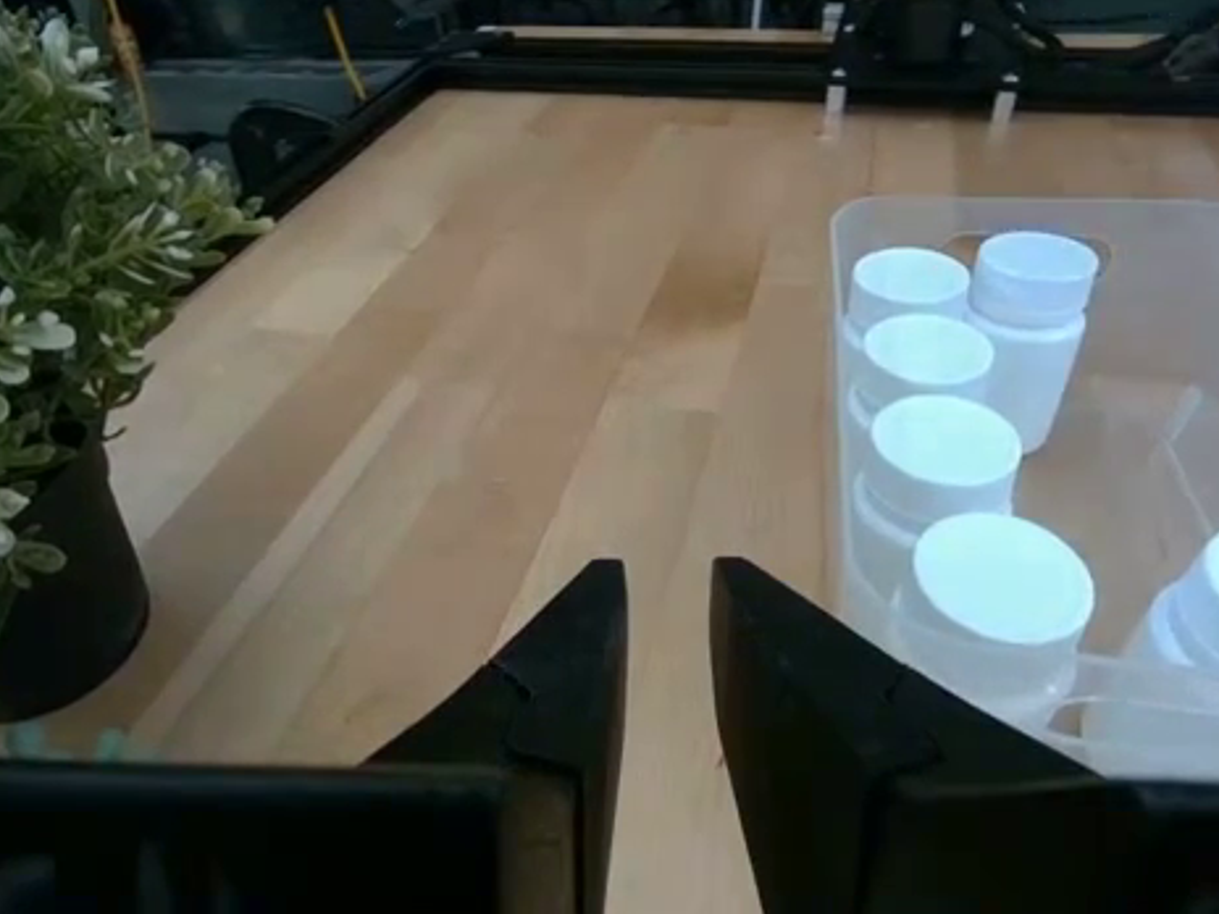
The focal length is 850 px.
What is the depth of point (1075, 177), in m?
0.488
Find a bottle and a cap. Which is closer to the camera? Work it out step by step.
Bottle: at (994, 602), depth ≈ 17.7 cm
Cap: at (1036, 269), depth ≈ 27.2 cm
Comparison: 17.7 < 27.2
Answer: bottle
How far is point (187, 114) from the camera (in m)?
3.195
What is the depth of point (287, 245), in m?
0.490
